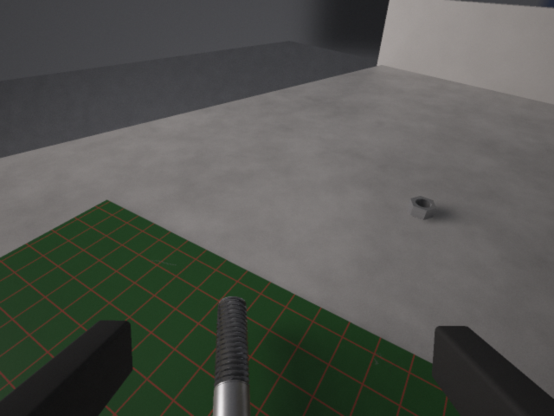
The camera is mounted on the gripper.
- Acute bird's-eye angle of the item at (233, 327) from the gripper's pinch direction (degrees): 83
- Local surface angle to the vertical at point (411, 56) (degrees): 0
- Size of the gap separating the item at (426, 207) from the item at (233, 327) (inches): 6.7
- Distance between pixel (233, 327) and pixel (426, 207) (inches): 8.0
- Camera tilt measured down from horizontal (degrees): 37
